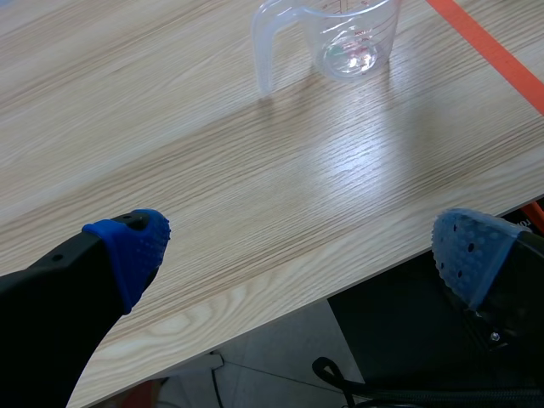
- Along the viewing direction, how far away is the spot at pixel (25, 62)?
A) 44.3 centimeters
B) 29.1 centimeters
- A
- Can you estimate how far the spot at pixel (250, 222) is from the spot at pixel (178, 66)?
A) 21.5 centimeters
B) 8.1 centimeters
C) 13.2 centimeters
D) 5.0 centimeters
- A
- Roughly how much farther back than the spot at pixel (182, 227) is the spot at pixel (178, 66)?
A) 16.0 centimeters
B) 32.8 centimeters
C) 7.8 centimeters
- C
